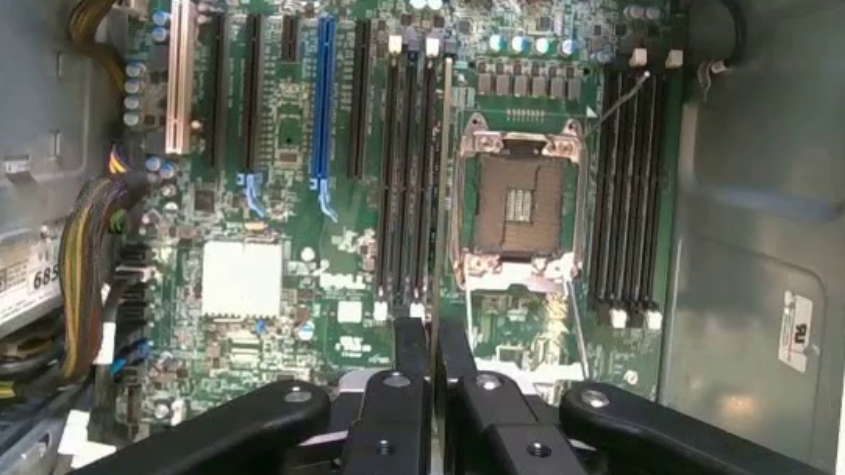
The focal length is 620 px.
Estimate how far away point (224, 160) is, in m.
0.348
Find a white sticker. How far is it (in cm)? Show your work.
Pixel: (798, 307)
Edges: (791, 366), (799, 295)
Apparent size = sqrt((799 - 791)^2 + (366 - 295)^2) = 71 px
Actual size: about 3.1 cm
Depth = focal length * actual size / apparent size = 620 * 3.1 / 71 = 27.1 cm
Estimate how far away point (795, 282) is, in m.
0.256
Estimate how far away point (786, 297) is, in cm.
26.2
